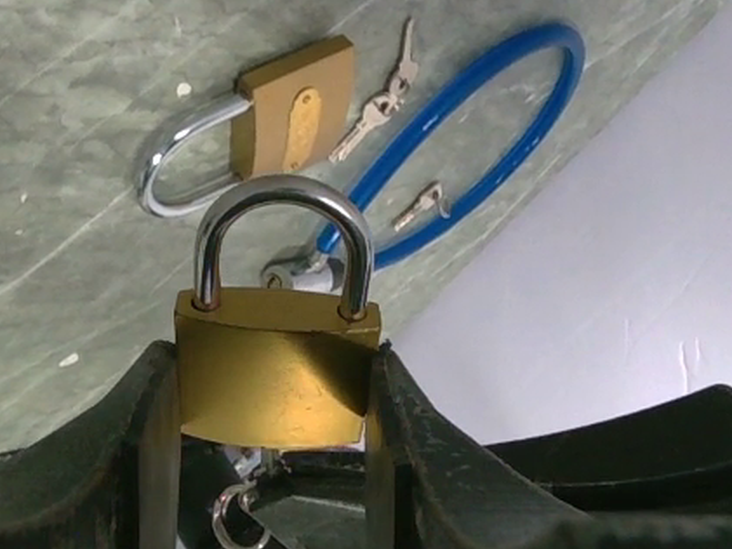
Question: Is the separation between the spot at (268, 223) and the camera under 75 cm? Return a boolean.
Answer: true

Question: Is the separation between the spot at (623, 438) and the camera under 12 cm? Return a boolean.
Answer: false

Question: Is the separation between the spot at (108, 105) and the camera under 60 cm? Return a boolean.
Answer: true

Question: Is the separation between the spot at (239, 518) and the camera under 21 cm? Return a boolean.
Answer: false

Question: Is the separation between the spot at (346, 395) and the camera under 10 cm? Return a boolean.
Answer: false

Question: Is the separation between the spot at (296, 480) and the camera under 35 cm? Return a boolean.
Answer: true

Question: how about the spot at (522, 398), is it farther than 100 cm from the camera
Return a boolean.
Answer: false

Question: I need the actual distance from the spot at (346, 395) to the spot at (296, 480), not the on-screen one. Measure in centimeters. Number only.
Answer: 3.6

